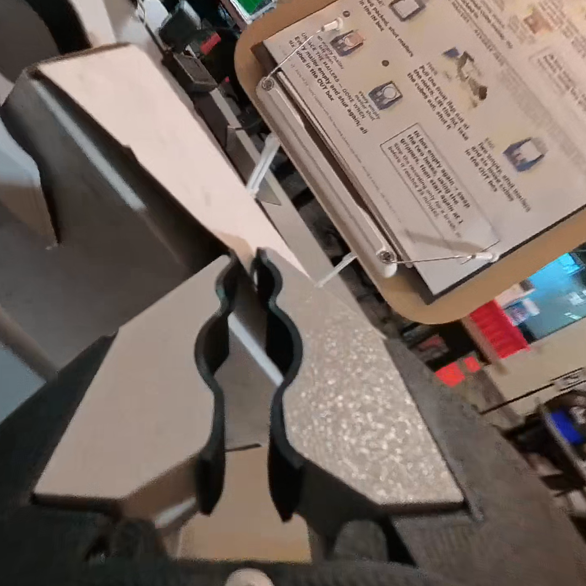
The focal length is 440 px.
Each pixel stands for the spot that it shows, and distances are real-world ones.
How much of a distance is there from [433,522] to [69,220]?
13.3 cm

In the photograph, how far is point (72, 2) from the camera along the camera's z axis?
0.150 metres

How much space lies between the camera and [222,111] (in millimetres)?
788

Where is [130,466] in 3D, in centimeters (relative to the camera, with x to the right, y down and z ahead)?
(-2.5, 2.7, 6.6)

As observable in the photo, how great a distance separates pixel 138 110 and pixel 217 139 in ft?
1.859

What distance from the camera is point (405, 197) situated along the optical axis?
39.9 cm

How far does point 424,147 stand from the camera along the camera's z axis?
406 mm

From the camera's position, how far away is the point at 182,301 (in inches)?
4.07

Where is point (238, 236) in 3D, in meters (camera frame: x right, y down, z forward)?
(-0.020, -0.020, 0.152)

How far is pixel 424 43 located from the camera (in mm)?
423

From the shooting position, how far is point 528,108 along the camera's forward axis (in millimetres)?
418

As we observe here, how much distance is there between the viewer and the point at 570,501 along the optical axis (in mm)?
4730

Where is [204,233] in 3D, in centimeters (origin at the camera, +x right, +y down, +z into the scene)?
(-3.0, -2.0, 14.5)

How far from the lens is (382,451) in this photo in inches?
2.86
